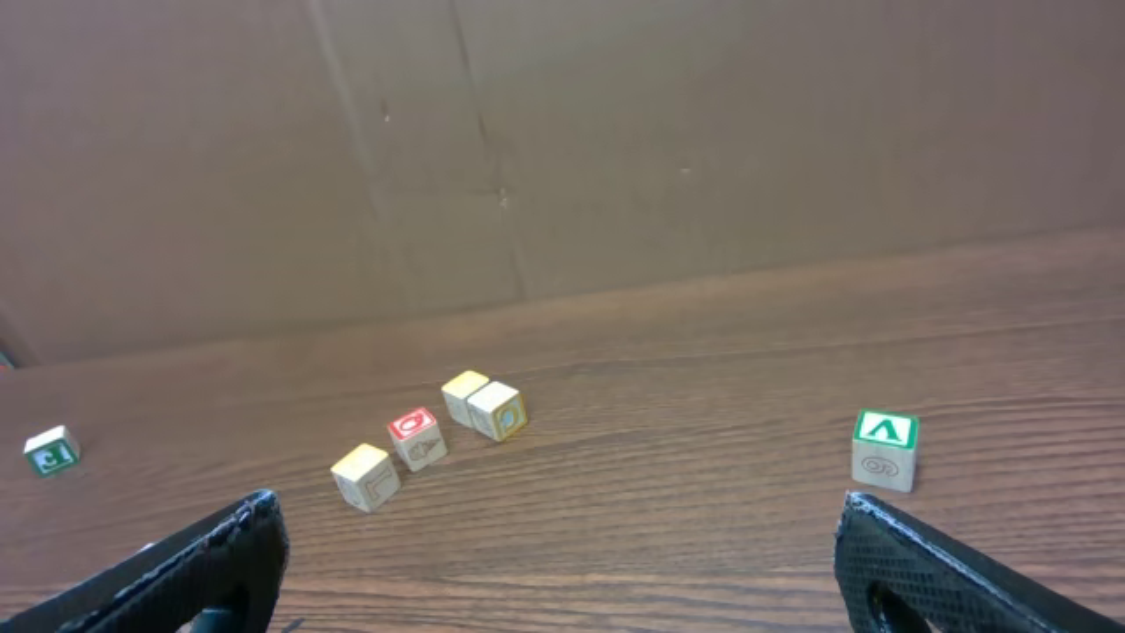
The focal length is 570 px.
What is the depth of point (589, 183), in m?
0.592
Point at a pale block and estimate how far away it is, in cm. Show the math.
Position in the image: (415, 433)
Edges: (405, 415), (429, 462)
Apparent size = sqrt((429 - 405)^2 + (462 - 415)^2) = 53 px
Actual size: about 3.9 cm
Depth = focal length * actual size / apparent size = 570 * 3.9 / 53 = 41.9 cm
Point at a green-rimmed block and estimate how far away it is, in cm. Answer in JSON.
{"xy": [53, 451], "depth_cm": 52.2}
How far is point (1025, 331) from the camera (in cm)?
41.2
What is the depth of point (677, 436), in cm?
39.1
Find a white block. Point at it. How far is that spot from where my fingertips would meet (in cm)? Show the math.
Where the fingertips would meet: at (556, 523), depth: about 9.5 cm
White block: at (470, 380), depth: about 45.9 cm
Forward = object depth - fingertip depth = 45.9 - 9.5 = 36.4 cm
Right of the fingertips: about -7.0 cm
Down from the fingertips: about 1.9 cm
Total distance = sqrt(forward^2 + right^2 + down^2) = sqrt(36.4^2 + (-7.0)^2 + 1.9^2) = 37.1 cm
